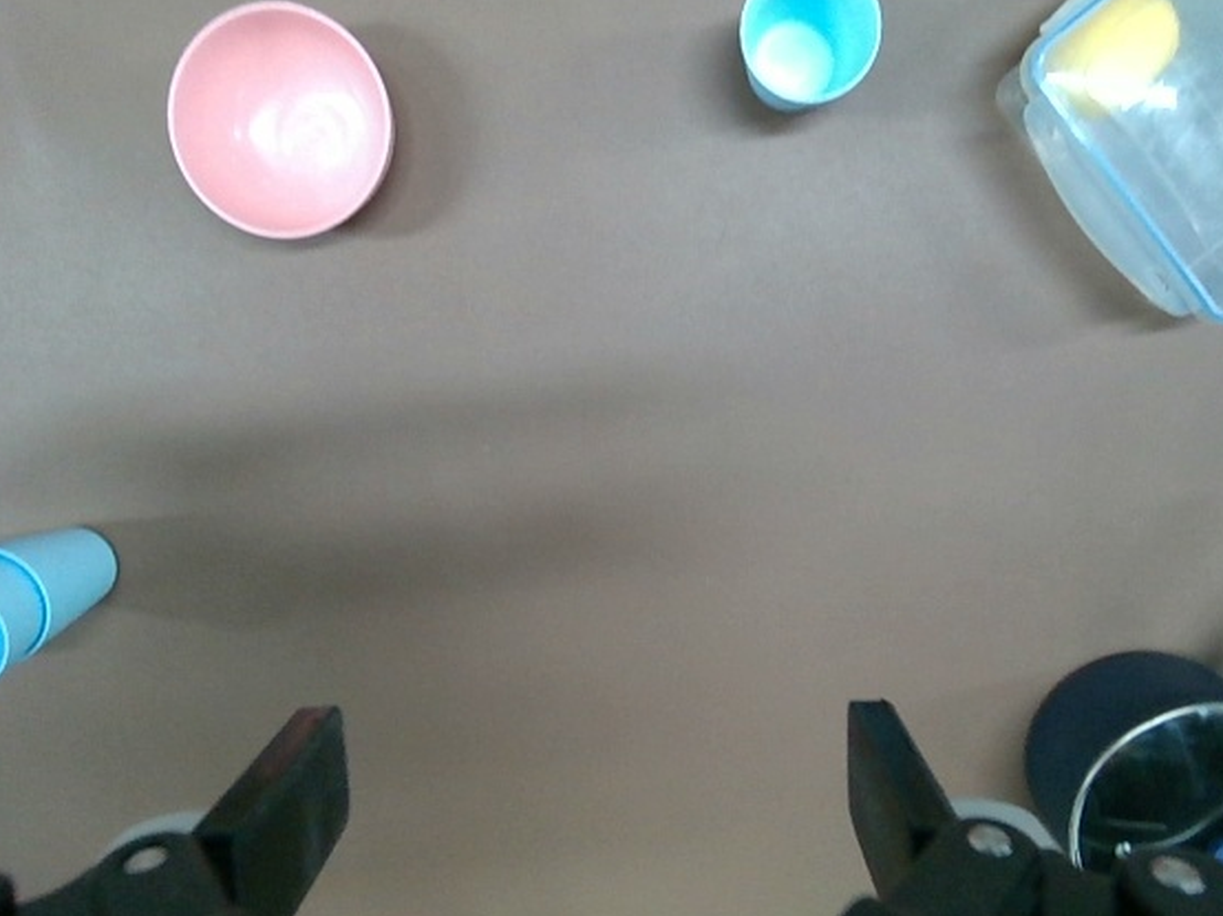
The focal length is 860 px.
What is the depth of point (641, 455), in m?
0.58
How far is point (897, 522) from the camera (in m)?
0.58
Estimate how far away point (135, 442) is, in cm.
58.6
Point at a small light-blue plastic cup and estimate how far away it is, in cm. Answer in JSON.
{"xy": [811, 23], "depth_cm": 52.5}
